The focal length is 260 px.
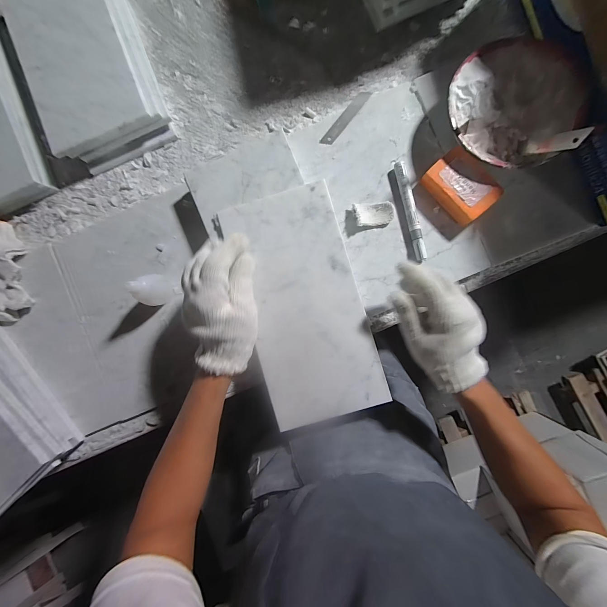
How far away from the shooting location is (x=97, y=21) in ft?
1.222

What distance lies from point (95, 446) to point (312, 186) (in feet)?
1.736

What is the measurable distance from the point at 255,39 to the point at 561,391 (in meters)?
1.603

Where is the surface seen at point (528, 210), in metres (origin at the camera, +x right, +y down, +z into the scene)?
(0.327, -0.135, 0.371)

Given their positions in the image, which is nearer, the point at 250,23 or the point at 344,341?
the point at 344,341

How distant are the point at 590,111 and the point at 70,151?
28.19 inches

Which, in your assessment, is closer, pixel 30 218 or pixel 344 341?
pixel 344 341

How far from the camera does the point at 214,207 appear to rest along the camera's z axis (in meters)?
0.350

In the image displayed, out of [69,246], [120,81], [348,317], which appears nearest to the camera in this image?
[348,317]

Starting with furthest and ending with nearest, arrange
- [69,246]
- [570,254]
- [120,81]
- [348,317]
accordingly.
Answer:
[570,254] → [69,246] → [120,81] → [348,317]

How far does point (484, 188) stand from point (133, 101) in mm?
510

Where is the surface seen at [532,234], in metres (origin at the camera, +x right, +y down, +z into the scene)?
(0.335, -0.102, 0.374)

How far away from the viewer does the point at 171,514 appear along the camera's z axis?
0.259 metres

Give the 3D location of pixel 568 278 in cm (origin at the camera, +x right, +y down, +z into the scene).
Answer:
(110.1, -10.2, 106.1)

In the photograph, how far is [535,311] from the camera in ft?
3.765

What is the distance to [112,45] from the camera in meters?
0.369

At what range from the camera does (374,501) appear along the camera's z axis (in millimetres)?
236

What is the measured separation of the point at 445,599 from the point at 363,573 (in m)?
0.049

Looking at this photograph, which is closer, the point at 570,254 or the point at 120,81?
the point at 120,81

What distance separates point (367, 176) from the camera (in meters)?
0.386

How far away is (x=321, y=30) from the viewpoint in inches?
15.93

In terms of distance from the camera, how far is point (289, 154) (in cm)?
35.1

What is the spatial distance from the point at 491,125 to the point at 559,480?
0.437 metres
